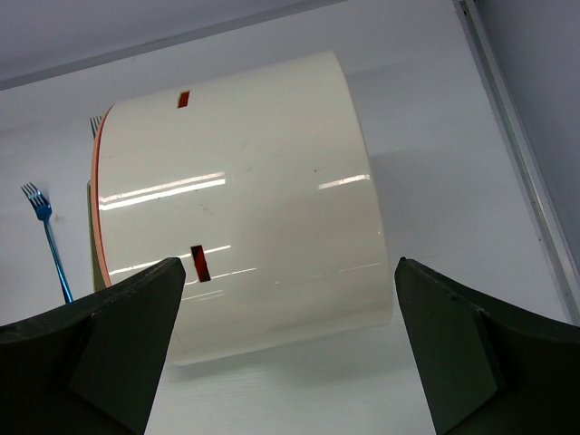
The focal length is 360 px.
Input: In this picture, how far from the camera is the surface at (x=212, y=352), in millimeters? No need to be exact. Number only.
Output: 226
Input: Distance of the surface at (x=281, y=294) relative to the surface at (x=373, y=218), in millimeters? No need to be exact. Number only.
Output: 66
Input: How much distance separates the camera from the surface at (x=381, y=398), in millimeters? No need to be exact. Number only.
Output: 381
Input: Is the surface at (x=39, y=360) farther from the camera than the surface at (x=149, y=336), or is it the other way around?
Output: surface at (x=149, y=336)
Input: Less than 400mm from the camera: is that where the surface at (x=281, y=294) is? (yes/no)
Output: yes
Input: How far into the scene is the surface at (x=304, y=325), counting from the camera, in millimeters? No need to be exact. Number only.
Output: 213
